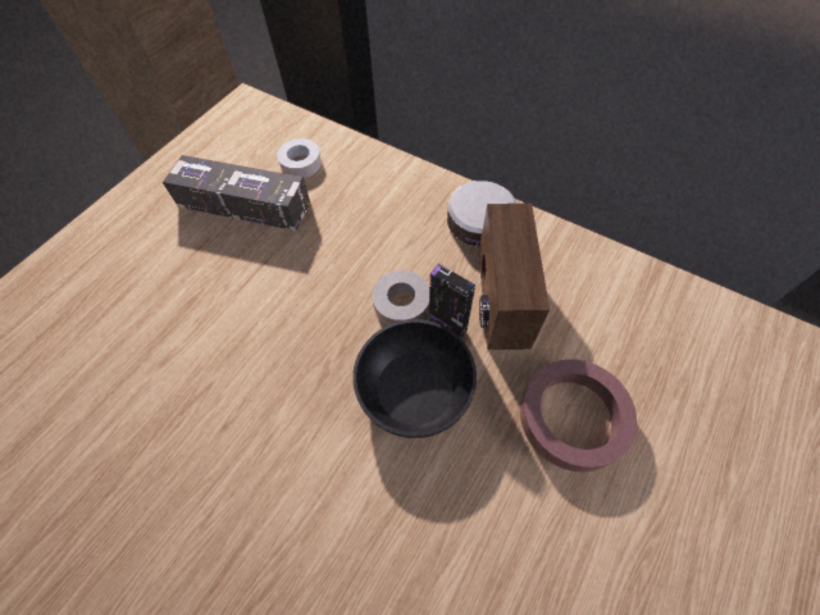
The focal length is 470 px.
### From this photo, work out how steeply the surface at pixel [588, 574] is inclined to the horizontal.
Approximately 0 deg

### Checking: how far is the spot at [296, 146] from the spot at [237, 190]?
Approximately 126 mm

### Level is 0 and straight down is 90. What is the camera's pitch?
Approximately 60 deg

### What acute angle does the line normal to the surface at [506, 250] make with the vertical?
Approximately 0 deg

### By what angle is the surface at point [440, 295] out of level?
Approximately 90 deg

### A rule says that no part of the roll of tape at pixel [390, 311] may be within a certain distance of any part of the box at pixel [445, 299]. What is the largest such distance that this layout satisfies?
Approximately 7 mm

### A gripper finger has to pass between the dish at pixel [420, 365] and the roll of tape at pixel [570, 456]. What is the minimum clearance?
Approximately 51 mm

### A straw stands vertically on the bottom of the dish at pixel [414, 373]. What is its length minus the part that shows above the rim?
Approximately 38 mm

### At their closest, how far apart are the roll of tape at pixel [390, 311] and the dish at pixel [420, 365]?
Approximately 15 mm

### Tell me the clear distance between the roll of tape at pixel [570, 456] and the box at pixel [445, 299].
Approximately 87 mm

